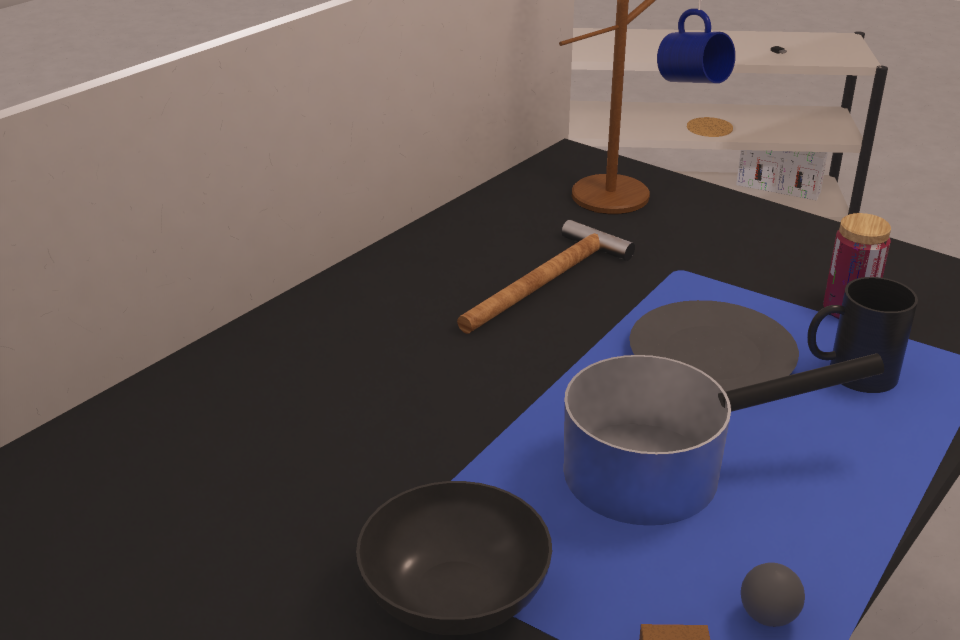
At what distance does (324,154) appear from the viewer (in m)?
1.502

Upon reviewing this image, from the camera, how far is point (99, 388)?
4.380 feet

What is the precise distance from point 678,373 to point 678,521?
6.58 inches

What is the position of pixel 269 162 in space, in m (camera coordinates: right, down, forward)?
(-0.267, -0.200, 1.428)

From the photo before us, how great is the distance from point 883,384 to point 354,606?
0.679 meters

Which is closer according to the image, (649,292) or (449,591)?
(449,591)

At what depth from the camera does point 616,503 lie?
1.135 metres

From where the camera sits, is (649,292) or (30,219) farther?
(649,292)

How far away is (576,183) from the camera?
178.0 cm

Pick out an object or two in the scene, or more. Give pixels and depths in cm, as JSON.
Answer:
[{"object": "hammer", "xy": [548, 271], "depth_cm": 153.2}, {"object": "pot", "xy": [664, 422], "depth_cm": 126.4}]

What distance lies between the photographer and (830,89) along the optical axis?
14.053ft

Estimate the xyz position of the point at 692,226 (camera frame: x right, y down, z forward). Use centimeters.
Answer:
(31.8, -14.0, 168.7)

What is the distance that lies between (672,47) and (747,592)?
99.6cm

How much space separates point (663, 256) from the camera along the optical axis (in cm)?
161.0

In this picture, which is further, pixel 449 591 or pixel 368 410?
pixel 368 410

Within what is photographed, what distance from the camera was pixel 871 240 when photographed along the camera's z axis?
1.392 metres

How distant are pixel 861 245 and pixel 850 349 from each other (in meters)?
0.158

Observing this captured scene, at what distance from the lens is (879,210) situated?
343.6 cm
